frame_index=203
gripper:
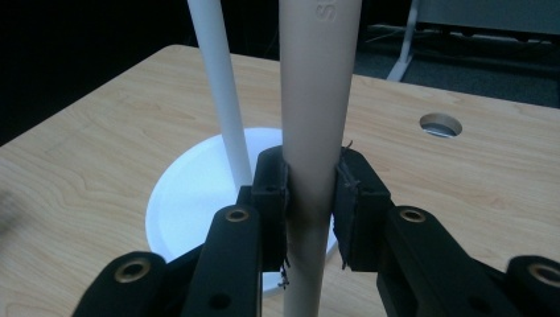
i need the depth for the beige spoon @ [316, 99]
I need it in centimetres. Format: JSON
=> {"value_cm": 7.5}
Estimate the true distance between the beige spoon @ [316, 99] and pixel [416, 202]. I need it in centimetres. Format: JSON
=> {"value_cm": 25.5}
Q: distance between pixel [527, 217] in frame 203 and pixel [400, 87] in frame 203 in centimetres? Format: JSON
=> {"value_cm": 23.5}
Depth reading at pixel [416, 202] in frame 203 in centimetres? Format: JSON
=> {"value_cm": 28.7}
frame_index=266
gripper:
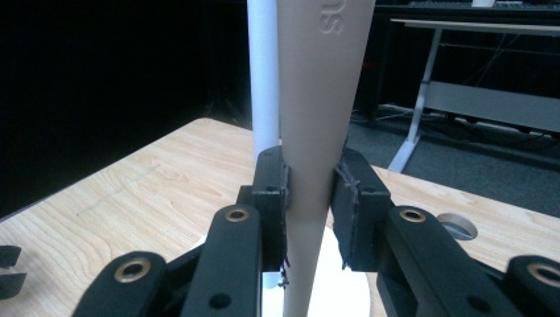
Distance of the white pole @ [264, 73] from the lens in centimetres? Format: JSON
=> {"value_cm": 18.1}
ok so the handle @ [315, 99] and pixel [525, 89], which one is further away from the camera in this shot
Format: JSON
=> {"value": "pixel [525, 89]"}
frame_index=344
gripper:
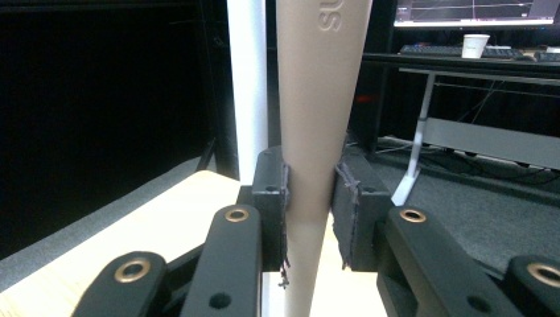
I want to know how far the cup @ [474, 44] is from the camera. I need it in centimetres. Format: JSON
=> {"value_cm": 94.8}
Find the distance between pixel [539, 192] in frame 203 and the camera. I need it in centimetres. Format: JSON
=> {"value_cm": 28.1}
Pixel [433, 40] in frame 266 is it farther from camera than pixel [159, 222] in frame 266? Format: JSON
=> {"value": true}
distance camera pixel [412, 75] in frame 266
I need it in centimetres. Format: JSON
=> {"value_cm": 186.5}
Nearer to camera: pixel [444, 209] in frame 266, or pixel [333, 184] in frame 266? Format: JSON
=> {"value": "pixel [333, 184] in frame 266"}
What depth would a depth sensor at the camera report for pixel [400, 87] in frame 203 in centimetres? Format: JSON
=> {"value_cm": 43.0}
